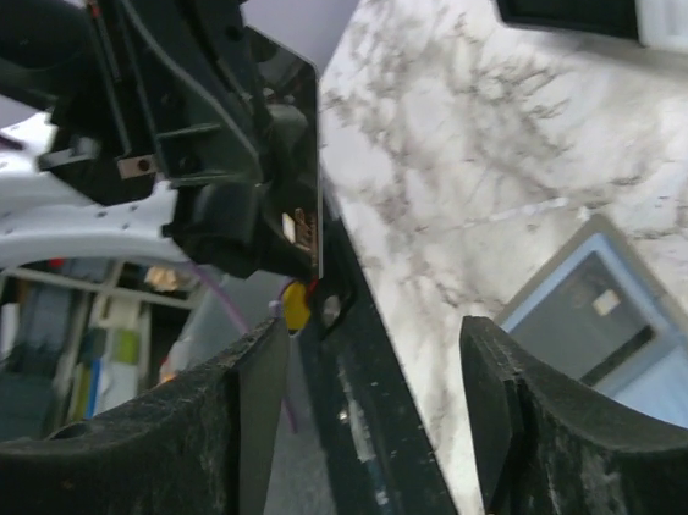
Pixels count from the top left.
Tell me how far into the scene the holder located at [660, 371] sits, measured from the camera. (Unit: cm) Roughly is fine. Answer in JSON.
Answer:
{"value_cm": 21}
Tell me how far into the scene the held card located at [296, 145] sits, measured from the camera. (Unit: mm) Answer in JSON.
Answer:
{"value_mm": 224}
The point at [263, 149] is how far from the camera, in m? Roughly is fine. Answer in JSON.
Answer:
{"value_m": 0.22}
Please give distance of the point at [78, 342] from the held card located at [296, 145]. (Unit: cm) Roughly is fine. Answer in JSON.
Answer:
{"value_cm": 242}
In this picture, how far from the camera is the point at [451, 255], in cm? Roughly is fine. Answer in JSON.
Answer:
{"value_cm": 37}
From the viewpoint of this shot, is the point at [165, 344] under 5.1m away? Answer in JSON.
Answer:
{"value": true}
